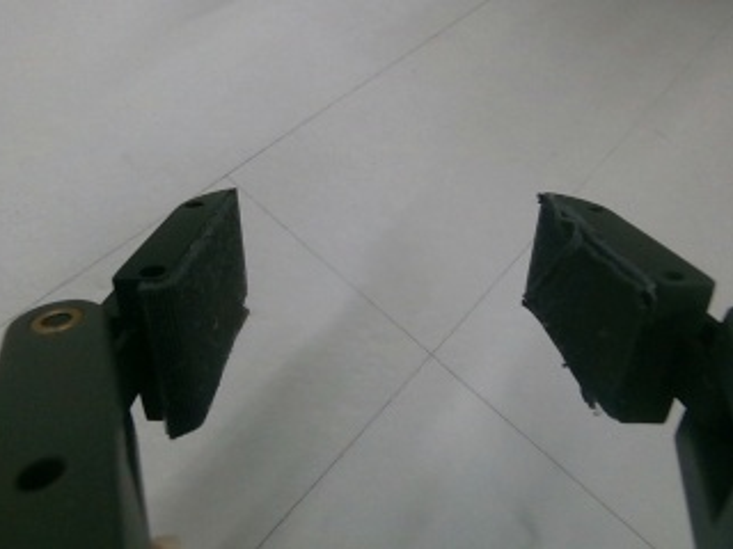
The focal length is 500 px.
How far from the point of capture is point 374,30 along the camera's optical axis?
218 millimetres

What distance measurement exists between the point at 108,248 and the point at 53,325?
87 millimetres

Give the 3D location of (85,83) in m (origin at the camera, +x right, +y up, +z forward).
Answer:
(-0.107, 0.073, 0.184)

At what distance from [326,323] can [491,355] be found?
5.0cm

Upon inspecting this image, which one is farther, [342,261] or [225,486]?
[342,261]

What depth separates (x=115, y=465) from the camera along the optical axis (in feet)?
0.174

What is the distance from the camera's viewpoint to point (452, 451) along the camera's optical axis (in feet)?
0.439

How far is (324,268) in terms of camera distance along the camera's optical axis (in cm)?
15.7

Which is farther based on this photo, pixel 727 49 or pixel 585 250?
pixel 727 49

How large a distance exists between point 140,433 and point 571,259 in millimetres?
111

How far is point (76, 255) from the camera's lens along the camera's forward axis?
149 mm

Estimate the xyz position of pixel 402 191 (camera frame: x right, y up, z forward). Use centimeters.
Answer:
(1.2, 2.9, 17.6)

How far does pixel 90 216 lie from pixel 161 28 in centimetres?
9.6

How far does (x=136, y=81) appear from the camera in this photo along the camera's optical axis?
0.187 m

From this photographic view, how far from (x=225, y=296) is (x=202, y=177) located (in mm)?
85

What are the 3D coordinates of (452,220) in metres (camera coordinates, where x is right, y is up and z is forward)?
(0.029, 0.018, 0.171)

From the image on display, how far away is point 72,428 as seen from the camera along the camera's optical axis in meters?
0.056

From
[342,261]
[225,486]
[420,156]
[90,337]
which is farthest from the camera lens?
[420,156]

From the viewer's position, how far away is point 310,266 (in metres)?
0.157

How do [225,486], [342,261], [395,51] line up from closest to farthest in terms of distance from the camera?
1. [225,486]
2. [342,261]
3. [395,51]

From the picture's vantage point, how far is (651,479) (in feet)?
0.448

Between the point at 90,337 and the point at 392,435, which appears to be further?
the point at 392,435

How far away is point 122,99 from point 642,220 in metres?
0.197
